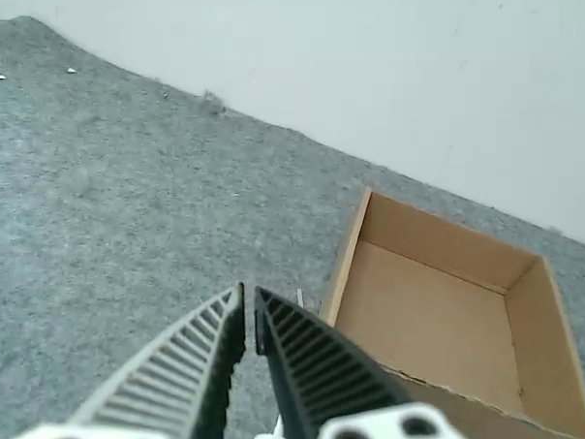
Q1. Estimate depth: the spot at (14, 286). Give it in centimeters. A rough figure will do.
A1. approximately 27 centimeters

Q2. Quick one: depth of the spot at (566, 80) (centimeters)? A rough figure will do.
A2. approximately 40 centimeters

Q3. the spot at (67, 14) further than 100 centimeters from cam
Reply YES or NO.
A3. NO

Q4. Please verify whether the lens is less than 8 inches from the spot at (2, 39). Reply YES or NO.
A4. NO

